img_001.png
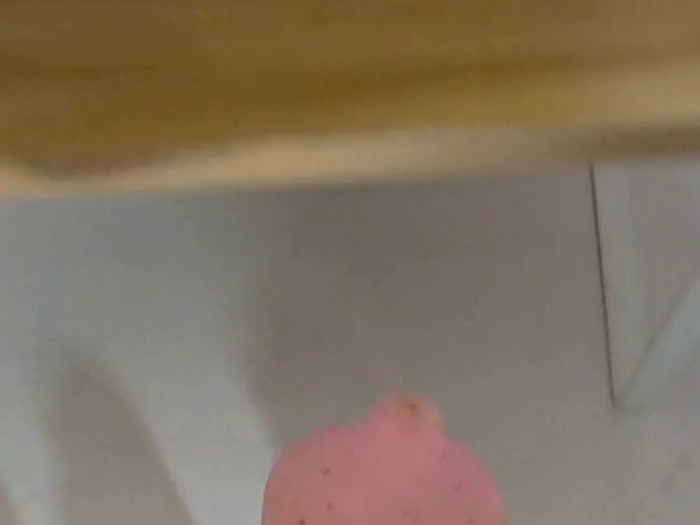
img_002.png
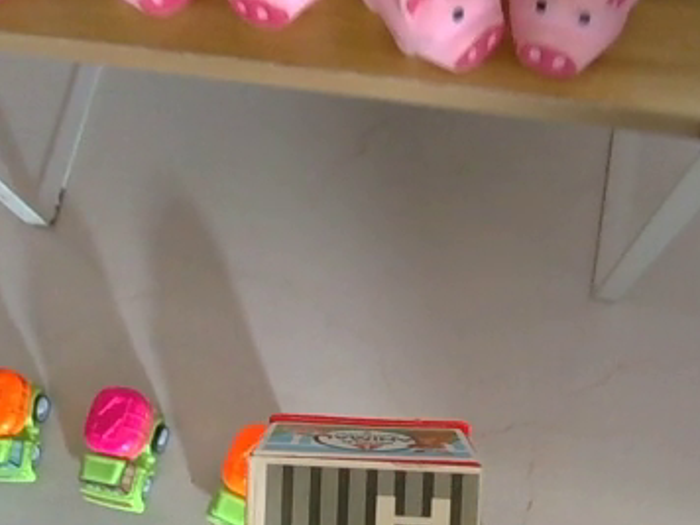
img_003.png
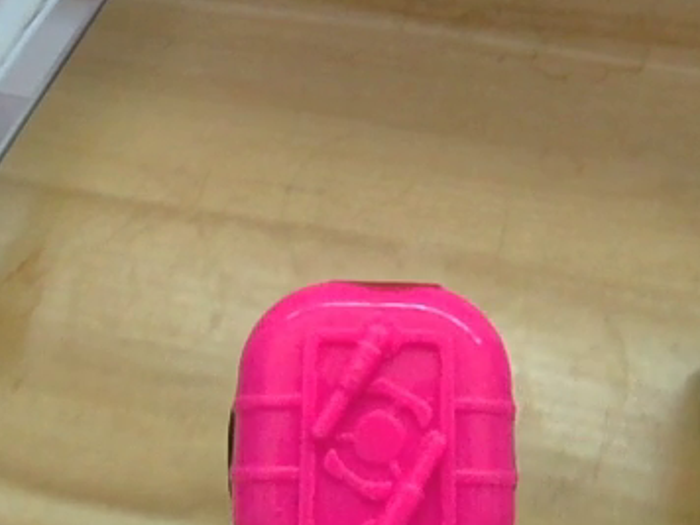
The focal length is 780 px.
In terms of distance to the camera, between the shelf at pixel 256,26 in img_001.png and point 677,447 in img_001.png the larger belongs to point 677,447 in img_001.png.
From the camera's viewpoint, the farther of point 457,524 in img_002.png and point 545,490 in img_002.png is point 545,490 in img_002.png.
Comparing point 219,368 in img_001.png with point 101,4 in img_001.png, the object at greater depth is point 219,368 in img_001.png.
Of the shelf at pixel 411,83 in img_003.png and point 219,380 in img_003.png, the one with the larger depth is the shelf at pixel 411,83 in img_003.png.
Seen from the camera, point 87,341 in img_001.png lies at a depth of 12 inches.
